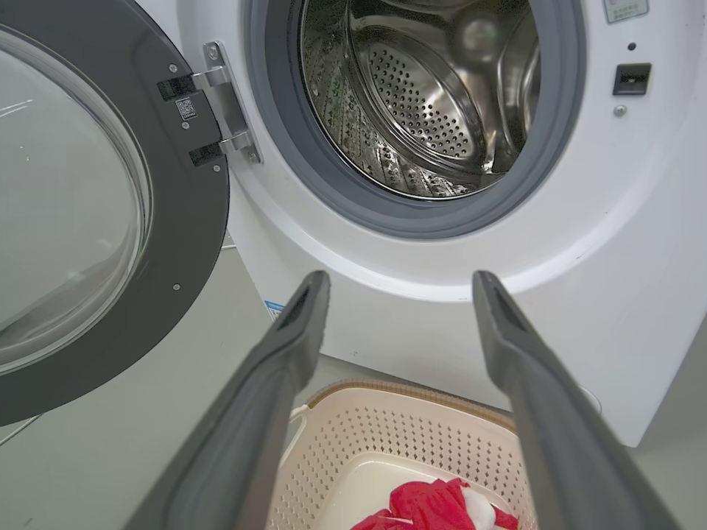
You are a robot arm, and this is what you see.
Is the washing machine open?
Yes, it is open.
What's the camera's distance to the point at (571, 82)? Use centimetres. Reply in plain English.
Somewhere near 26.0 cm.
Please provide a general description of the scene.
A white front-loading washing machine stands with its round door swung open to the left, revealing a metal drum. Below it, a light-coloured perforated basket holds red and white fabric. Two grey gripper fingers extend into the view from the bottom.
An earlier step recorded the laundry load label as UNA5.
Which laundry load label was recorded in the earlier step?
UNA5
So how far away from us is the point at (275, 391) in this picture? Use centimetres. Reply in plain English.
Roughly 7.6 cm.
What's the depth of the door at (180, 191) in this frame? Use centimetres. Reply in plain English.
42.5 cm, roughly.
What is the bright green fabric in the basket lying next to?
The fabric is red and white, not green.
